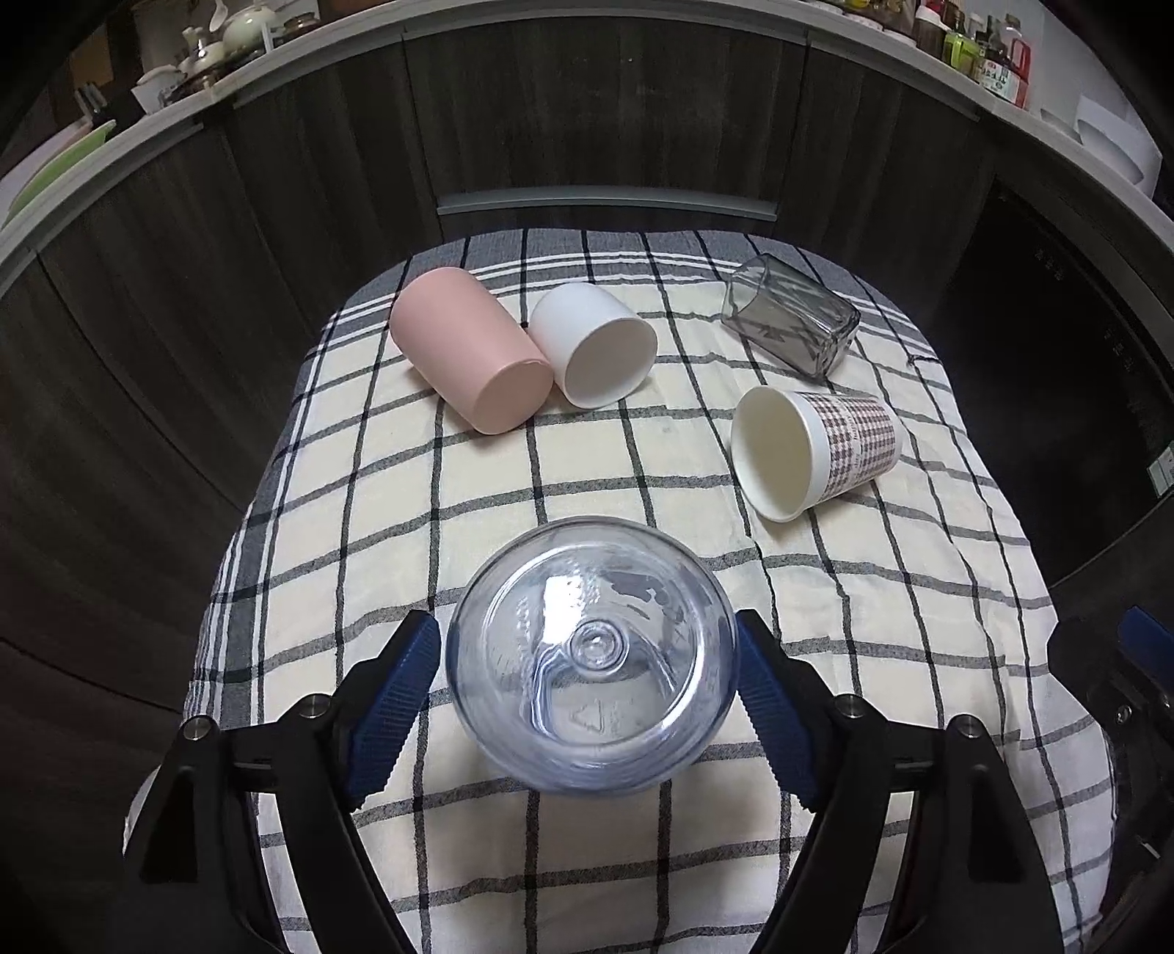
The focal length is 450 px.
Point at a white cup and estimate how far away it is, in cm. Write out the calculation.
Pixel: (593, 346)
Edge pixels: (550, 364), (637, 316)
Size in the image = sqrt((637 - 550)**2 + (364 - 316)**2) = 99 px
Actual size ~ 5.8 cm
Distance = focal length * actual size / size in the image = 450 * 5.8 / 99 = 26.4 cm
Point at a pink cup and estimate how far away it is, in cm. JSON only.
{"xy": [470, 349], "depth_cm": 24.1}
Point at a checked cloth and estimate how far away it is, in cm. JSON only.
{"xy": [623, 470], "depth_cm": 26.6}
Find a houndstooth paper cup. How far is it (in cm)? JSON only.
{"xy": [814, 452], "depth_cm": 19.3}
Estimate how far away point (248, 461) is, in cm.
70.3
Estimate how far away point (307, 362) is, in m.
0.333
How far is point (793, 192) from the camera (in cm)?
57.1
